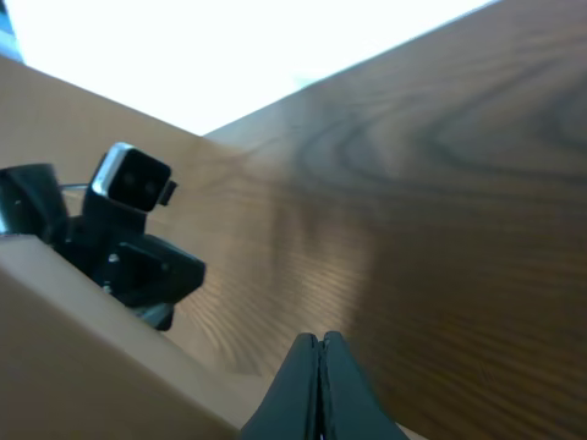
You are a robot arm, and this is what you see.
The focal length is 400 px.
in the picture how much farther away pixel (x=44, y=71) is than pixel (x=175, y=265)
[a] 0.822m
[b] 0.343m
[c] 0.531m
[d] 1.272m
[c] 0.531m
How far is pixel (x=475, y=56) from me, looking through this camera?
[a] 0.272m
[b] 0.533m
[a] 0.272m
For pixel (x=116, y=127) and pixel (x=182, y=87), whose distance to the camera is larger?
[a] pixel (x=116, y=127)
[b] pixel (x=182, y=87)
[a] pixel (x=116, y=127)
Find the distance between pixel (x=129, y=165) and the camera.
[a] 0.194m
[b] 0.125m
[c] 0.298m
[c] 0.298m
What's the depth to pixel (x=483, y=362)?
[a] 0.471m
[b] 0.311m
[c] 0.206m
[c] 0.206m
Judging from the image, how far is pixel (x=475, y=56) from pixel (x=129, y=165)?
[a] 0.262m
[b] 0.563m
[a] 0.262m
